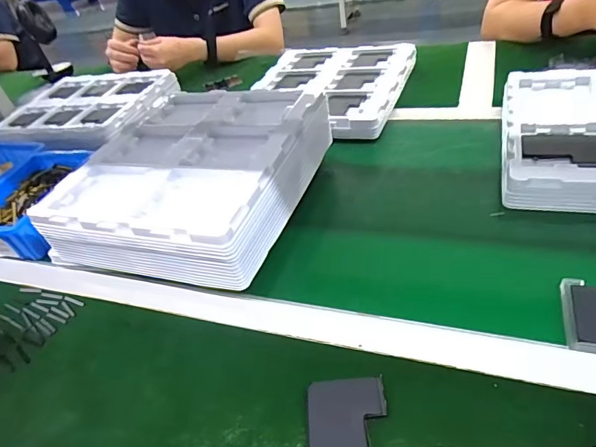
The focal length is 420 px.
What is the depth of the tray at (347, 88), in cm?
78.9
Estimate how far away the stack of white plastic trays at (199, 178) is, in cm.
56.1
